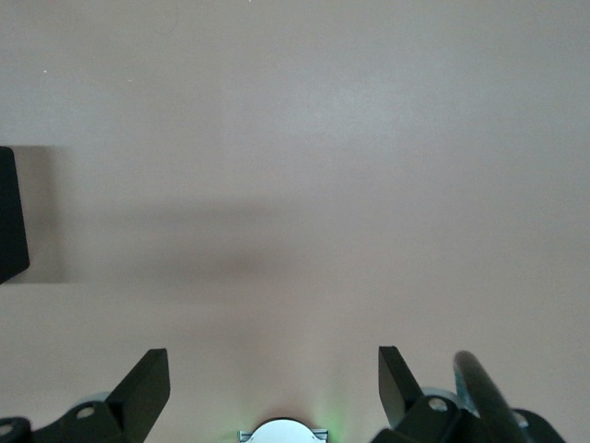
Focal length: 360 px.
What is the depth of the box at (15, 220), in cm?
63.3
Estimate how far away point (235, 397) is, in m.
0.725
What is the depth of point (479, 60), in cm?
59.6
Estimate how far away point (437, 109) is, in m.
0.612
